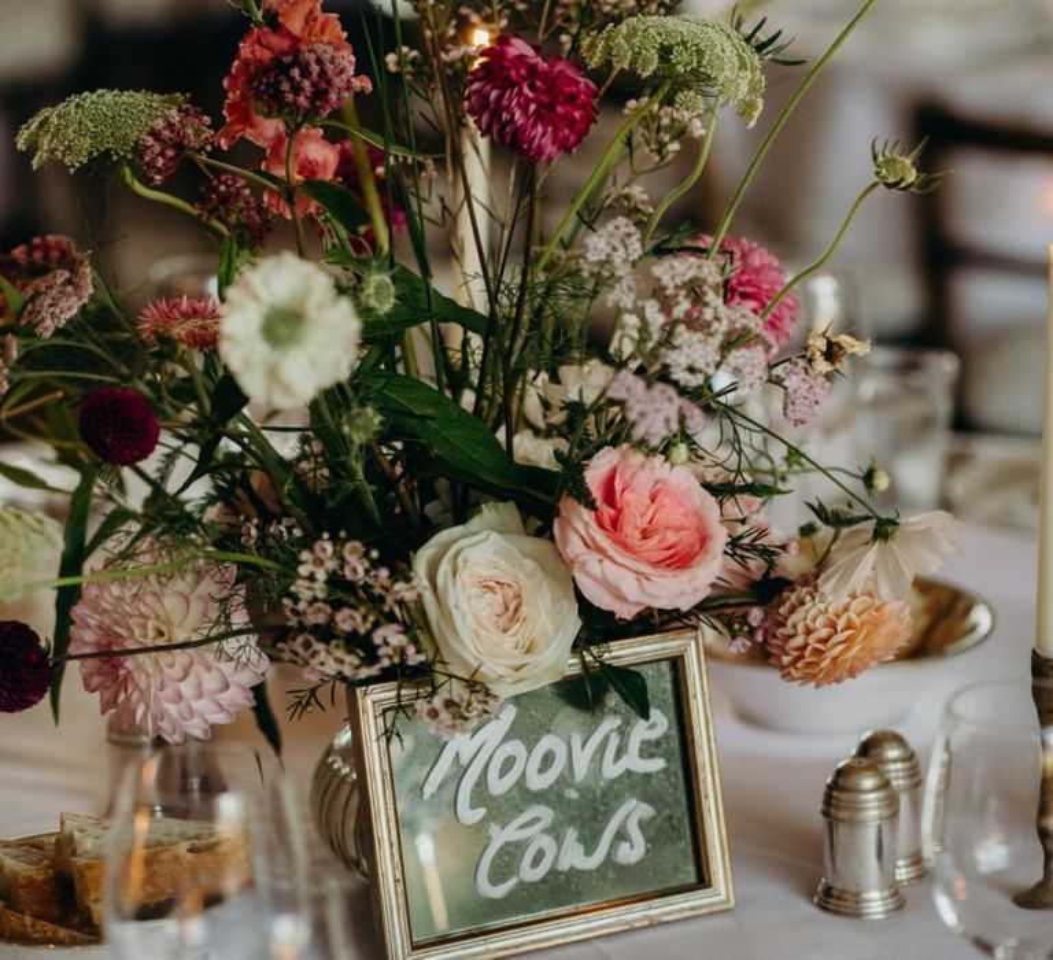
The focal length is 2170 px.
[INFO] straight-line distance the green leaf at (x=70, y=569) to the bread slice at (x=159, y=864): 22 cm.
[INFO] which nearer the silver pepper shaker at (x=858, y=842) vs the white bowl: The silver pepper shaker.
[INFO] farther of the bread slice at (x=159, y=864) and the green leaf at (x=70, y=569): The green leaf.
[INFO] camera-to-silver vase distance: 115 cm.
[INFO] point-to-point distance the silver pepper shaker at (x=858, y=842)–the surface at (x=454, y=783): 21 cm.
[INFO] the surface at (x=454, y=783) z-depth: 110 cm.
